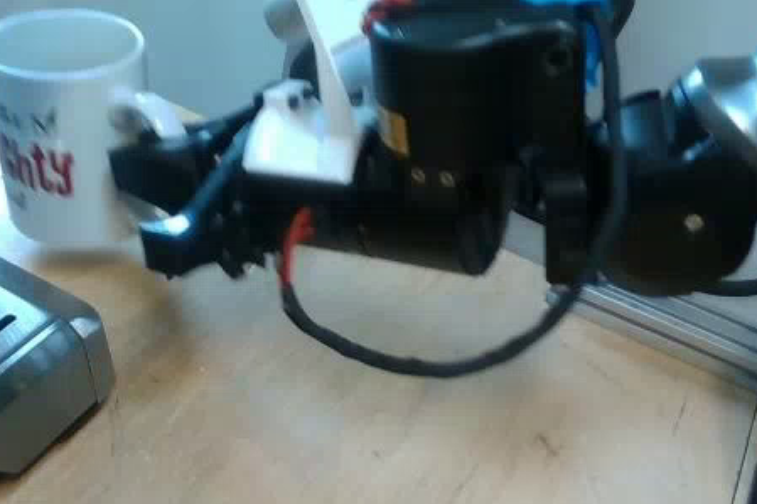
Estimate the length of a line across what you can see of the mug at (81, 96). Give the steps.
True size ≈ 12.1 cm
Edges: (65, 10), (111, 245)
Size in pixels = √((111 - 65)² + (245 - 10)²) = 239 px
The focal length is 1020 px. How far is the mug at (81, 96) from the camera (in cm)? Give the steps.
Distance = focal length · true size / size in pixels = 1020 · 12.1 / 239 = 51.6 cm
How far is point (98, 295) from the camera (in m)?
0.553
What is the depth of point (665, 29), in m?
1.039
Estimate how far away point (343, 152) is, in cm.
40.3
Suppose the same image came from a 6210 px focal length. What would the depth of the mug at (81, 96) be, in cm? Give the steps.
Distance = focal length · true size / size in pixels = 6210 · 12.1 / 239 = 314.4 cm
